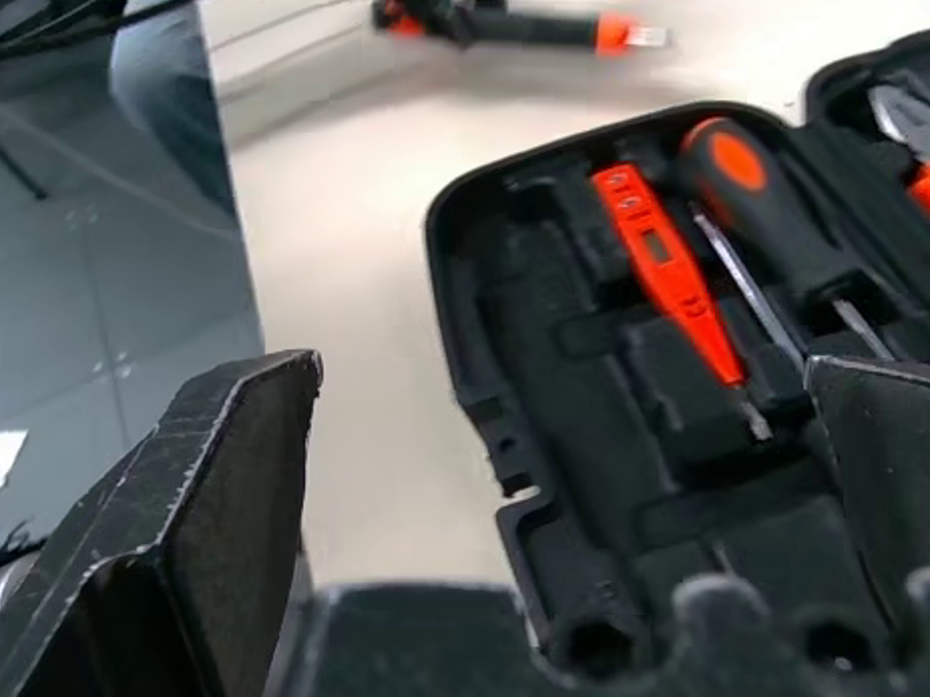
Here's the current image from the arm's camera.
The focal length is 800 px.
If only the right half of the picture were kept, would the screwdriver at (x=667, y=268) be cropped out?
[a] yes [b] no
b

To drag the dark case at (x=635, y=477) toward the middle of the image, which side of it do you hold, right or left?
[a] left [b] right
a

If this picture were projected onto a translucent screen, which side would the dark case at (x=635, y=477) be on for someone watching from behind it: right or left?
[a] left [b] right
a

